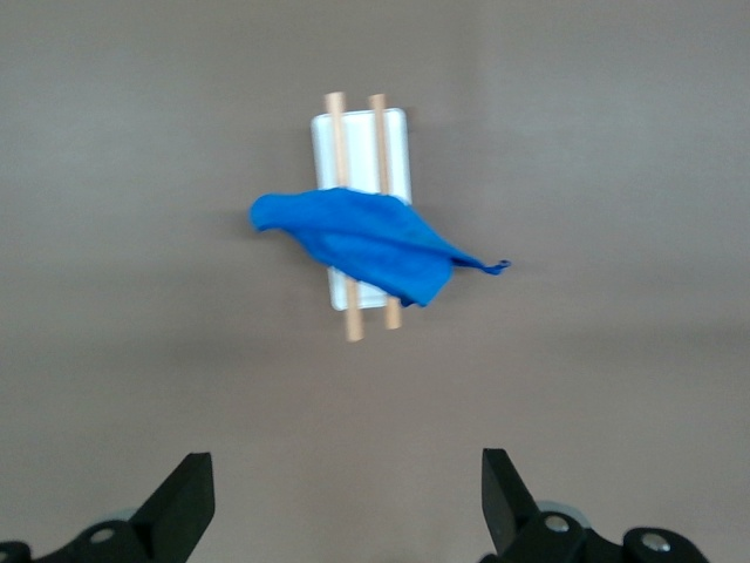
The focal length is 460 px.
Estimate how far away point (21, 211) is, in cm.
56.0
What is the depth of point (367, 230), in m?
0.420
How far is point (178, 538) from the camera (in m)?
0.125
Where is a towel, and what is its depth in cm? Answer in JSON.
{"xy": [368, 235], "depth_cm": 42.0}
